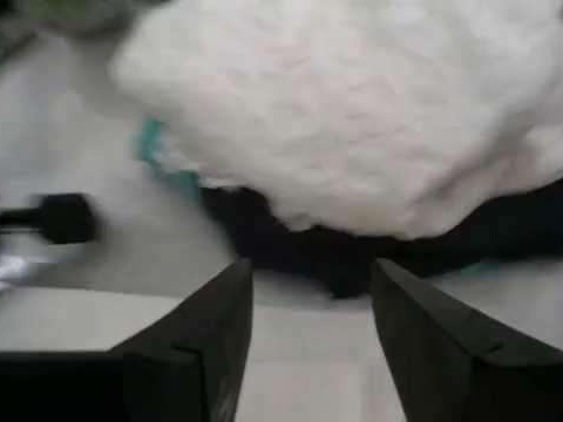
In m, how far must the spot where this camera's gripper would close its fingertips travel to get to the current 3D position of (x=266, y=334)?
0.141

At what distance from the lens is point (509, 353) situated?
0.060 m

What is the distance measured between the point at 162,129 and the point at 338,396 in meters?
0.180

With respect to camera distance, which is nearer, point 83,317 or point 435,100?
point 435,100

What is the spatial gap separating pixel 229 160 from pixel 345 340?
12.8 centimetres

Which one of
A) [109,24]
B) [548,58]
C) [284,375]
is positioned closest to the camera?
[548,58]

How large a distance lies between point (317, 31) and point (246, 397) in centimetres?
19.6

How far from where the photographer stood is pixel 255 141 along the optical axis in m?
0.175

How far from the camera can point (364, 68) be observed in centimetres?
15.8

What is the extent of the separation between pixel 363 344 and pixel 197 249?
0.131 meters

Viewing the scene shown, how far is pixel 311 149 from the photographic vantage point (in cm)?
16.6

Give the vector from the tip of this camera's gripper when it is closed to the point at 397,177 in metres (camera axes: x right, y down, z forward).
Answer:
(0.037, -0.033, 0.046)

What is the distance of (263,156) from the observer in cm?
17.4

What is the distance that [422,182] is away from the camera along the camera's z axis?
0.153 metres

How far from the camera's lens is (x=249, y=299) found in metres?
0.093

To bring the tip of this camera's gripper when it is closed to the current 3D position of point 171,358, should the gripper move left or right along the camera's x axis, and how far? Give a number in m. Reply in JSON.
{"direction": "left", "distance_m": 0.025}

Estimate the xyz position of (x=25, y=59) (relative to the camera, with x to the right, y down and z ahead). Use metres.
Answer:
(-0.310, -0.184, 0.455)

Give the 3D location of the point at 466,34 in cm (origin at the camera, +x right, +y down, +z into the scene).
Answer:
(7.3, -7.0, 15.2)

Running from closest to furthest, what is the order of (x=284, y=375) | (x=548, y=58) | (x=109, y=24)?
(x=548, y=58)
(x=284, y=375)
(x=109, y=24)

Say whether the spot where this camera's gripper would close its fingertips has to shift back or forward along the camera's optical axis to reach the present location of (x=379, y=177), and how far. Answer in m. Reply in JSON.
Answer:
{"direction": "forward", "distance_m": 0.048}

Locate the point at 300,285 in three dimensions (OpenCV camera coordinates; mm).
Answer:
(13, 49, 253)

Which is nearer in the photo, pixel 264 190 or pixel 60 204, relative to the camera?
pixel 264 190

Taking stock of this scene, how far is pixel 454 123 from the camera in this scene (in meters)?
0.147

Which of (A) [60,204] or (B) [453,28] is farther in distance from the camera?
(A) [60,204]

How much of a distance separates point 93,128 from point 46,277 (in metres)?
0.156

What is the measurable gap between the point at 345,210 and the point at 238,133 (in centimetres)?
6.0

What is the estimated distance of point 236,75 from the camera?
177 millimetres
